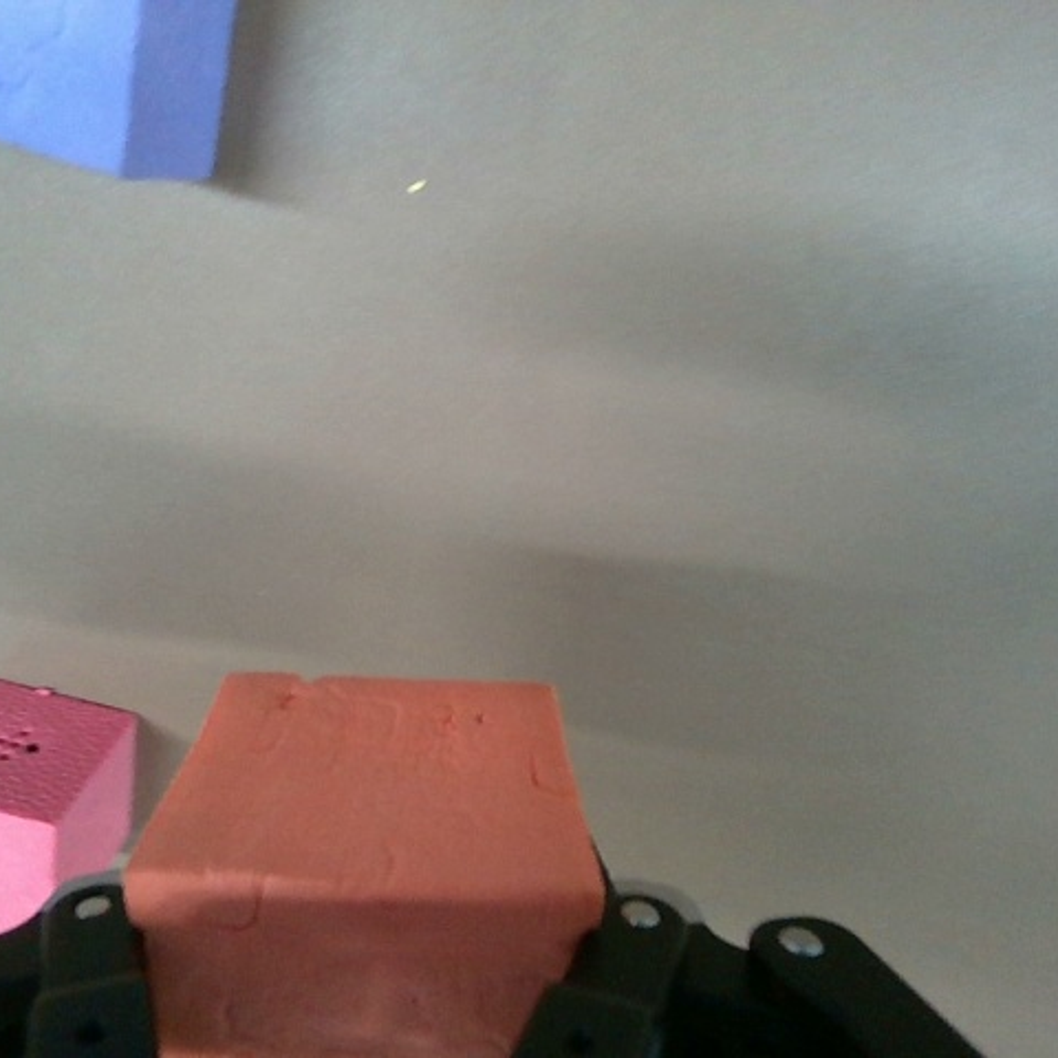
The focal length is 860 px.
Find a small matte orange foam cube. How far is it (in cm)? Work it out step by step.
Location: (366, 876)
Edge pixels: (128, 866), (598, 866)
Size in the image = 598 - 128 = 470 px
Real size ≈ 6.1 cm
Depth = focal length · real size / size in the image = 860 · 6.1 / 470 = 11.2 cm
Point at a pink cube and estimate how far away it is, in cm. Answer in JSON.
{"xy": [7, 803], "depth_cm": 26.1}
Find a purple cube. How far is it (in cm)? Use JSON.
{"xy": [106, 87], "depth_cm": 17.6}
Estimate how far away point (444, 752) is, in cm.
13.7
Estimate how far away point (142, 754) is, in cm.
31.7
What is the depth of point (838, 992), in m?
0.097
